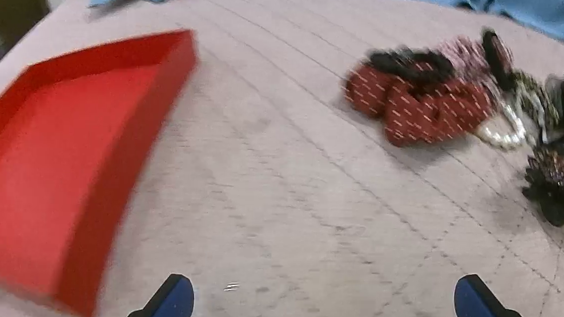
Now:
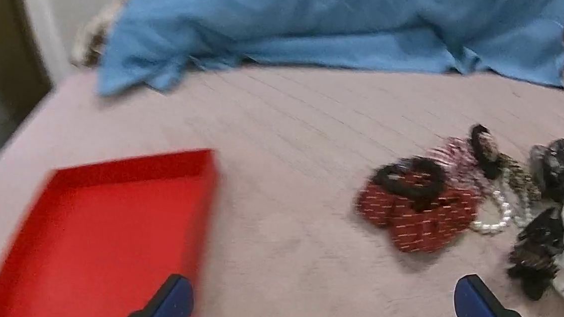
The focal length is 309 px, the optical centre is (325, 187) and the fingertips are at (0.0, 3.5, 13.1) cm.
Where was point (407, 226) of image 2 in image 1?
[403, 114]
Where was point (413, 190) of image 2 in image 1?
[413, 72]
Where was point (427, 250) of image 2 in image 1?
[426, 140]
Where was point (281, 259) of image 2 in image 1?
[245, 140]
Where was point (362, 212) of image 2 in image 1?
[350, 98]
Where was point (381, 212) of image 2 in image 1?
[372, 96]
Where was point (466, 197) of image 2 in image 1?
[475, 93]
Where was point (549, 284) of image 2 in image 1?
out of view
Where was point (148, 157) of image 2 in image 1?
[121, 42]
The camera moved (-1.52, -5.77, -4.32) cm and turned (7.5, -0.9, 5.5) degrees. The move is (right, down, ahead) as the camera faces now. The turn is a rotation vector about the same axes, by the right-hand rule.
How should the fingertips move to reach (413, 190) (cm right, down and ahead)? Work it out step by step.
Match in image 1: (413, 72)
Lens distortion: too large to triangulate
Estimated depth ≈ 23.8 cm
Right of the camera ≈ 7.0 cm
Down from the camera ≈ 0.3 cm
Offset = (right, down, depth) − fingertips = (7.0, 0.3, 23.8) − (0.0, 3.5, 13.1) = (7.0, -3.2, 10.7) cm
If I closed now, would that point be between the fingertips? no
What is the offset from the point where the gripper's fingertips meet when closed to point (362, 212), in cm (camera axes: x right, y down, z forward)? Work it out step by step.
Match in image 1: (350, 98)
Lens distortion: small
Corrected for the turn = (350, 98) rotated by (-7.5, 0.9, -5.5) degrees = (348, 138)
Disparity in y = 138 − 212 = -74 px
Pixels from centre = 138 − 187 = -49 px
Depth = (focal length × move down − pixels from centre × move ahead) / disparity = (309 × (-5.77) − (-49) × (-4.32)) / (-74) = (-1782.93 − 211.68) / (-74) = -1994.61 / (-74) = 27.0 cm
Right of the camera = (x − centre x) × depth / focal length = (362 − 325) × 27.0 / 309 = 3.2 cm
Down from the camera = (y − centre y) × depth / focal length = (212 − 187) × 27.0 / 309 = 2.2 cm
Offset = (right, down, depth) − fingertips = (3.2, 2.2, 27.0) − (0.0, 3.5, 13.1) = (3.2, -1.3, 13.9) cm
If I closed now, would that point be between the fingertips? no
